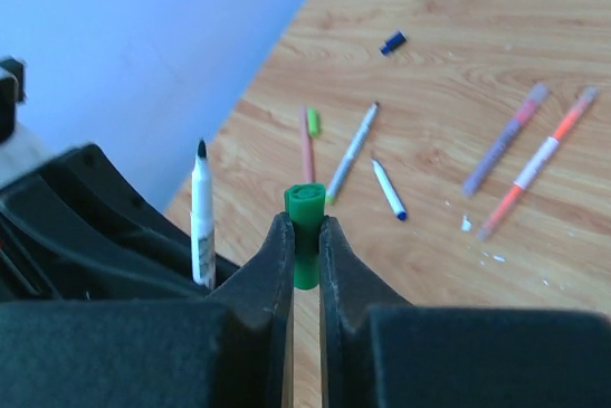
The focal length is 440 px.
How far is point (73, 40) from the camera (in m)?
0.627
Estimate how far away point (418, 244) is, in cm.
39.3
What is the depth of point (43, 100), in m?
0.627
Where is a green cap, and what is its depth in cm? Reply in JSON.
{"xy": [305, 199], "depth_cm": 13.4}
